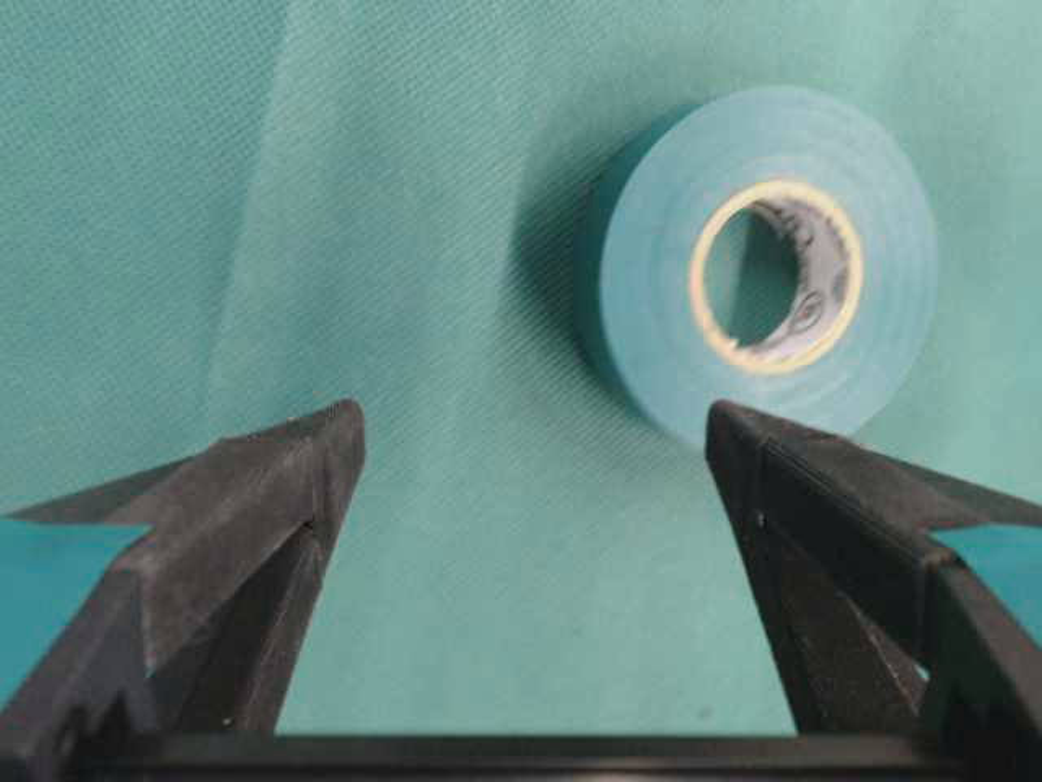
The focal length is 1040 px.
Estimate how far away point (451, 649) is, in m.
0.22
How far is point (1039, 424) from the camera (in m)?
0.25
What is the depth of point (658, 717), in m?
0.23
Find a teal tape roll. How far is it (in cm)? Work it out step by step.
Position in the image: (790, 155)
Endpoints: (578, 282), (934, 247)
Size in pixels = √((934 - 578)² + (282 - 247)²) = 358 px
True size ≈ 7.6 cm
Depth = focal length · true size / size in pixels = 1040 · 7.6 / 358 = 22.1 cm
